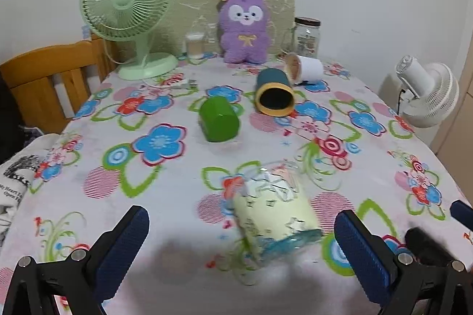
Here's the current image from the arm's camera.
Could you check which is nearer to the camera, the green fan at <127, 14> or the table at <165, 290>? table
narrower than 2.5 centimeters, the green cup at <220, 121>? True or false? false
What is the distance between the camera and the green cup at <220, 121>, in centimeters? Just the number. 29.9
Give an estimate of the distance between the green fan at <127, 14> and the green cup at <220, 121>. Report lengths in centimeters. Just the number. 32.9
